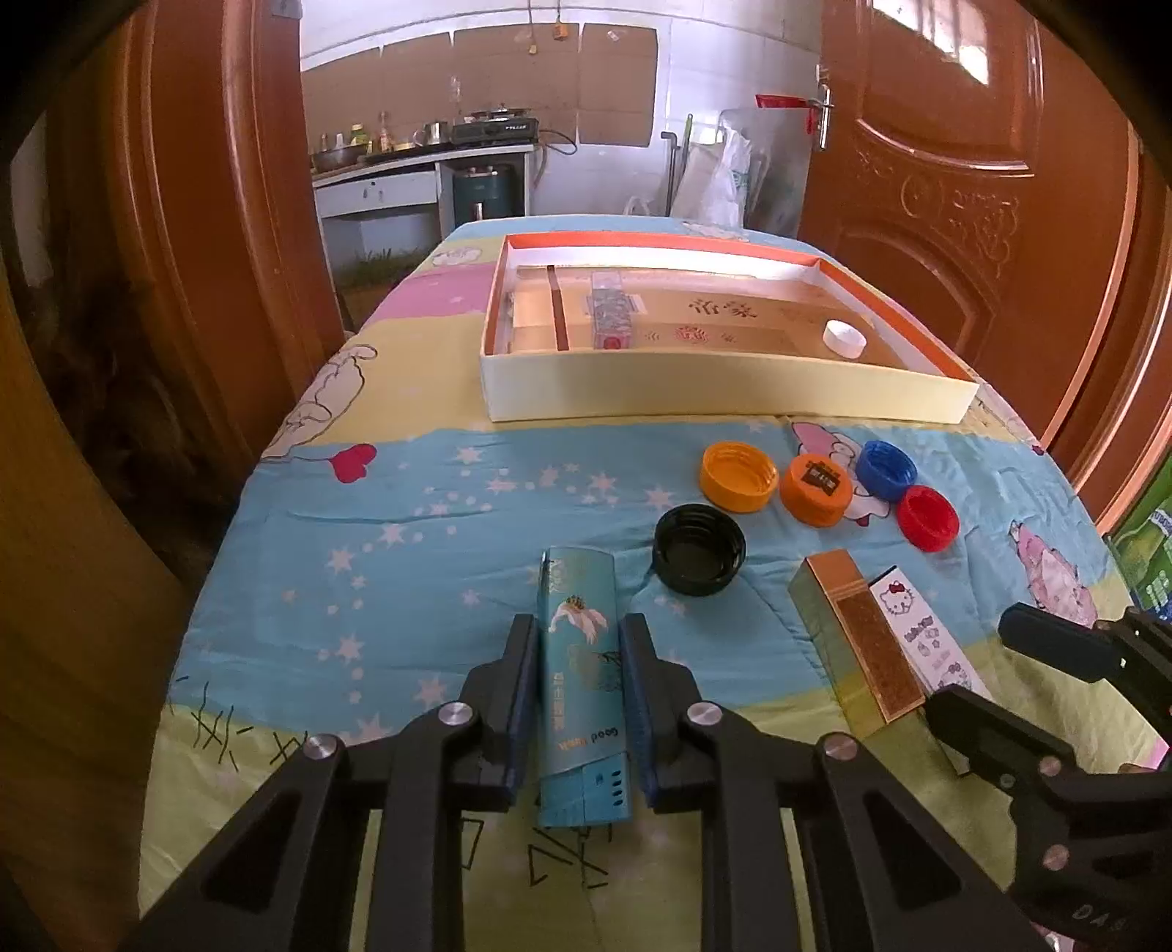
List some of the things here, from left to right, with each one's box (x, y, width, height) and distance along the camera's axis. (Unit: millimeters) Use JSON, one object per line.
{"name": "white Hello Kitty box", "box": [480, 232, 499, 192], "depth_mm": 252}
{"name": "black bottle cap", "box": [652, 504, 94, 92], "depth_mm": 145}
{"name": "white plastic bag", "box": [672, 129, 79, 99], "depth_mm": 1134}
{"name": "orange bottle cap", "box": [700, 442, 79, 71], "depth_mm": 166}
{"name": "orange bottle cap", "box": [779, 454, 74, 74], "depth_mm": 155}
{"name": "brown box", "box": [789, 549, 135, 189], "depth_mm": 99}
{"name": "white bottle cap", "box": [823, 320, 44, 40], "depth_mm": 245}
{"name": "blue bottle cap", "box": [856, 440, 62, 63], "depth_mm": 174}
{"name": "white Hello Kitty box", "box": [869, 567, 124, 134], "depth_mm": 106}
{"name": "red bottle cap", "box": [896, 485, 64, 67], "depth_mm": 157}

